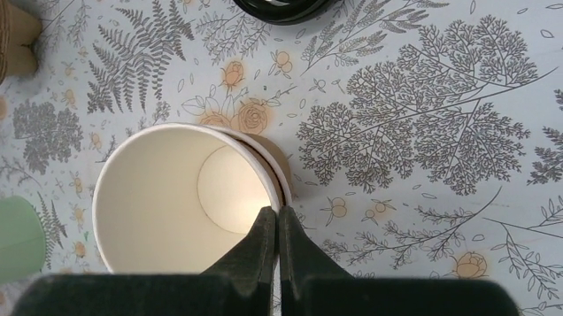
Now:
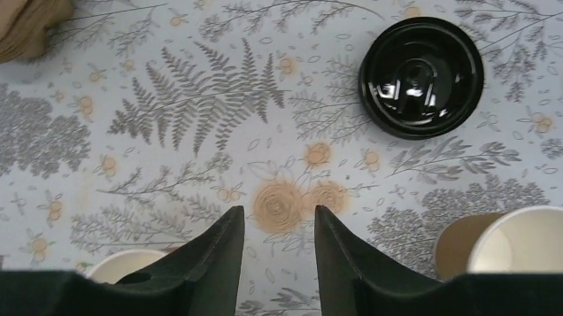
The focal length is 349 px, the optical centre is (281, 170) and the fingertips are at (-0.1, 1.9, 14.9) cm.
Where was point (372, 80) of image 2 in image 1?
out of view
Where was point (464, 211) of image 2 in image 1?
[399, 84]
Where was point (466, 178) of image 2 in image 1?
[394, 42]
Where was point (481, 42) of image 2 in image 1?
out of view
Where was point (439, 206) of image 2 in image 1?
[368, 88]
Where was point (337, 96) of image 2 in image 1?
[235, 6]
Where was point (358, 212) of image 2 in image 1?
[284, 122]
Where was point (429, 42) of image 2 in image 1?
out of view
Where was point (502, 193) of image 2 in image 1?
[445, 45]
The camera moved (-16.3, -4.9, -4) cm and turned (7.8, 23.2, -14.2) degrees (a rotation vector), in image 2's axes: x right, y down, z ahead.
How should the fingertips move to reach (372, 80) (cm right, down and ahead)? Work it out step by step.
In image 1: out of view, so can't triangulate
Depth ≈ 26.1 cm
Right of the camera = (x - centre x) × depth / focal length = (372 - 281) × 26.1 / 349 = 6.8 cm
Down from the camera = (y - centre y) × depth / focal length = (80 - 170) × 26.1 / 349 = -6.7 cm
From the fingertips = (right, down, depth) - fingertips = (6.8, -6.7, 26.1) - (-0.1, 1.9, 14.9) = (6.9, -8.6, 11.2) cm
Between the fingers? no
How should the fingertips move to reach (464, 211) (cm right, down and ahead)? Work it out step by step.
In image 1: (399, 84)
Lens distortion: small
Without the rotation = (399, 84) rotated by (-7.8, -23.2, 14.2) degrees = (264, 149)
Shift in x = 264 - 464 = -200 px
Pixels from centre = 264 - 281 = -17 px
Depth = (focal length × move right - pixels from centre × move ahead) / shift = (349 × (-16.3) - (-17) × (-4)) / (-200) = (-5688.7 - 68) / (-200) = -5756.7 / (-200) = 28.8 cm
Right of the camera = (x - centre x) × depth / focal length = (464 - 281) × 28.8 / 349 = 15.1 cm
Down from the camera = (y - centre y) × depth / focal length = (211 - 170) × 28.8 / 349 = 3.4 cm
From the fingertips = (right, down, depth) - fingertips = (15.1, 3.4, 28.8) - (-0.1, 1.9, 14.9) = (15.2, 1.5, 13.9) cm
Between the fingers? no
